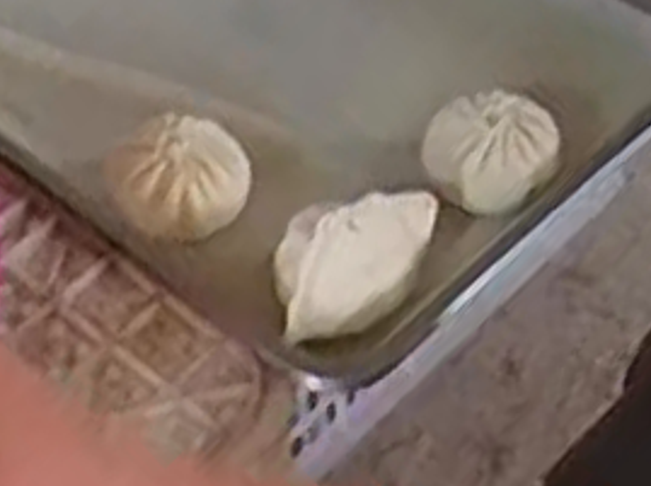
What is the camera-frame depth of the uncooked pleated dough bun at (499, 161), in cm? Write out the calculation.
Edges: (419, 153), (561, 153)
Real size across the view ≈ 8.7 cm
Size in pixels = 561 - 419 = 142 px
Focal length ≈ 1490 px
Depth = focal length * real size / size in pixels = 1490 * 8.7 / 142 = 91.3 cm
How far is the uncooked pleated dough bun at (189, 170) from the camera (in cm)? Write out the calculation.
Edges: (109, 178), (253, 178)
Real size across the view ≈ 8.6 cm
Size in pixels = 253 - 109 = 144 px
Depth = focal length * real size / size in pixels = 1490 * 8.6 / 144 = 89.0 cm
